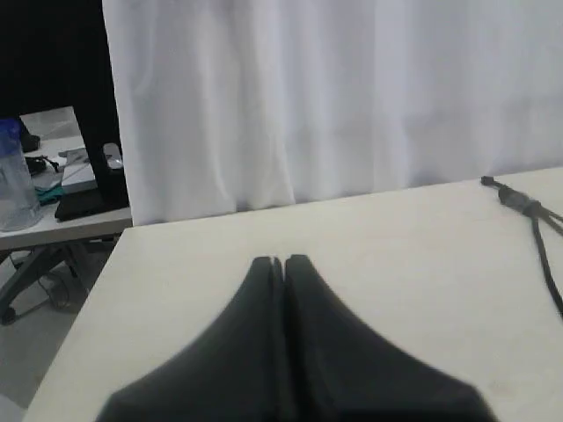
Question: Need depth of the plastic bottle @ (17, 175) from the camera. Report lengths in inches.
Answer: about 29.3 inches

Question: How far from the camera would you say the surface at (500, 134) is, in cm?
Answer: about 70.8 centimeters

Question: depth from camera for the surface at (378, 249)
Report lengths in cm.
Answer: about 56.1 centimeters

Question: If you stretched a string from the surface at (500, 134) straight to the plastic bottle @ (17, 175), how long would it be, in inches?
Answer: about 31.8 inches

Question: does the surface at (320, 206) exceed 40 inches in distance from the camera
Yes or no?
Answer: no

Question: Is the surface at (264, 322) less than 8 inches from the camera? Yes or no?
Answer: yes

